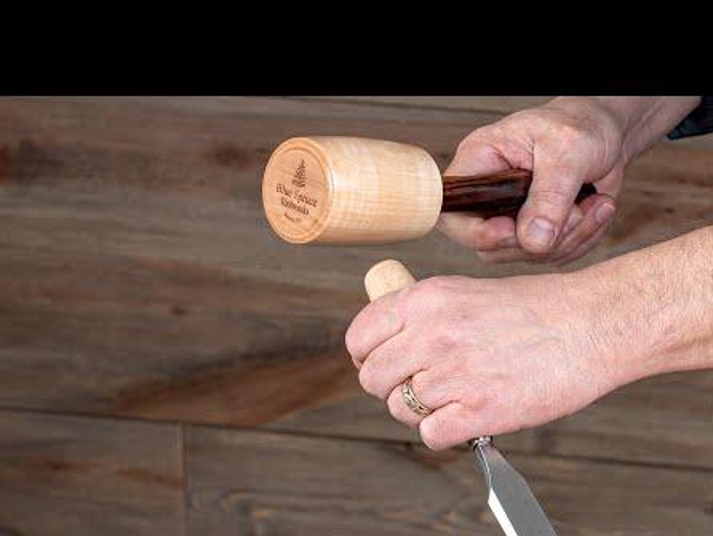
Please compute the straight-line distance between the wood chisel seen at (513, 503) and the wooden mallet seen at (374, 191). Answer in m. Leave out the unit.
0.22
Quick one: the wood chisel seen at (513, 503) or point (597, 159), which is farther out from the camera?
point (597, 159)
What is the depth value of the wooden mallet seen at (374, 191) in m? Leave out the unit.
1.57
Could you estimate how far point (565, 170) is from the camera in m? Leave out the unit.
1.77
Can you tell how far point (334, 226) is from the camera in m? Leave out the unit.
1.56
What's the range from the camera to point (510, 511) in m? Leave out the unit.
1.55
